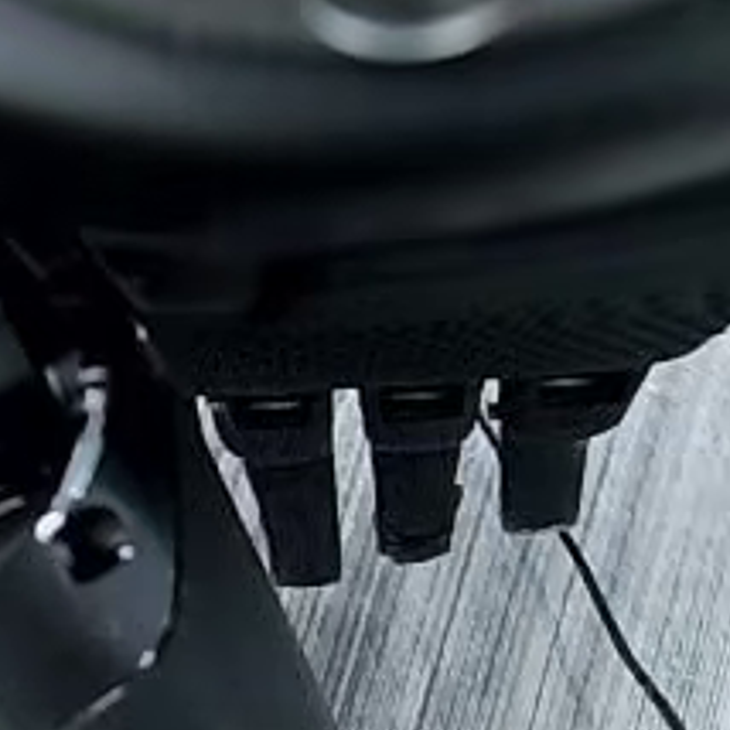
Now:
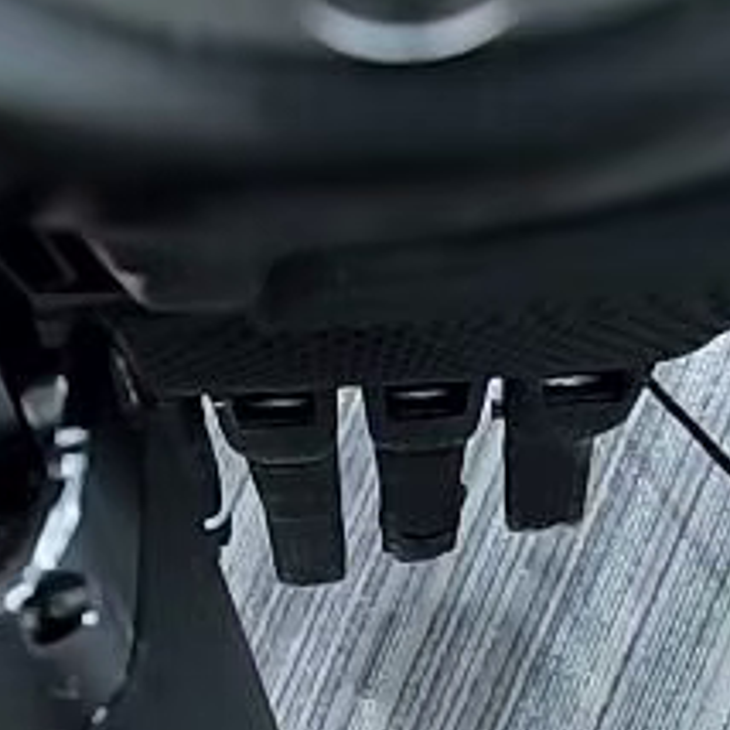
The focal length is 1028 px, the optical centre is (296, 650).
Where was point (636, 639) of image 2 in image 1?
[428, 696]
